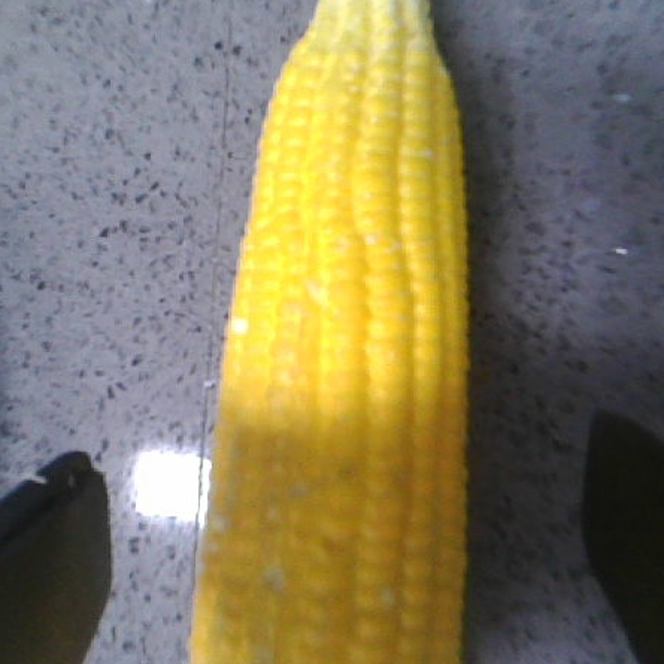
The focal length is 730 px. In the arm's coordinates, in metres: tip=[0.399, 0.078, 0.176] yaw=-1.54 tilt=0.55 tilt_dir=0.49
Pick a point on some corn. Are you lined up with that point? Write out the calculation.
Corn: at (333, 546)
Going straight down, the gripper lands at: (369, 493)
Gap right in the image: about -0.006 m
Gap up in the image: about -0.009 m
Image right, in the arm's axes = (cos(yaw), sin(yaw)) = (cos(-1.54), sin(-1.54)) = (0.031, -1.000)
Image up, in the arm's axes = (-sin(yaw), cos(yaw)) = (1.000, 0.031)
Move = gap right * image right + gap up * image up = -0.006 * (0.031, -1.000) + (-0.009) * (1.000, 0.031) = (-0.009, 0.006) m
New position = tip + move = (0.399, 0.078) + (-0.009, 0.006) = (0.390, 0.084) m
Length of the move = sqrt((-0.009)^2 + 0.006^2) = 0.011 m
Lined up (within 0.02 m)? 0.011 < 0.02, so yes
